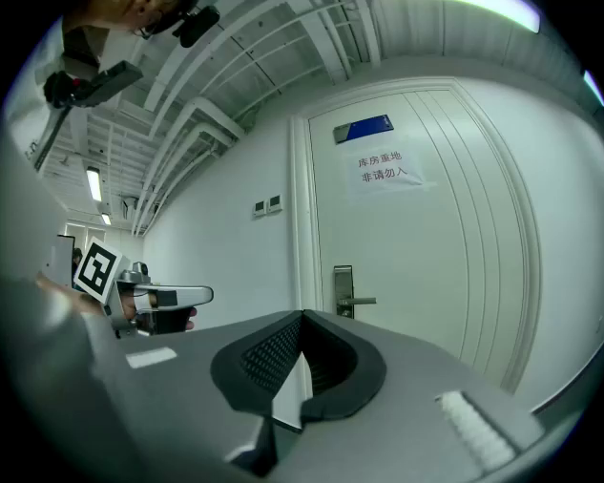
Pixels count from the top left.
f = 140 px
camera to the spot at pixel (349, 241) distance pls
About 54.5 cm.
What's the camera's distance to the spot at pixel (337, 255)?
About 56.3 cm.
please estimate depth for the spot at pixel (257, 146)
About 88.7 cm.
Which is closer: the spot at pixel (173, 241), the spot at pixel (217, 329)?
The spot at pixel (217, 329).
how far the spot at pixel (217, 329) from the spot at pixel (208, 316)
About 129.2 cm.
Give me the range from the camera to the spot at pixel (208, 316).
About 98.4 cm.
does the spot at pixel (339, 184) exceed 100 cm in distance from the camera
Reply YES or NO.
NO.
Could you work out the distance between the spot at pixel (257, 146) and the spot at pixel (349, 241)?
About 90.4 cm.
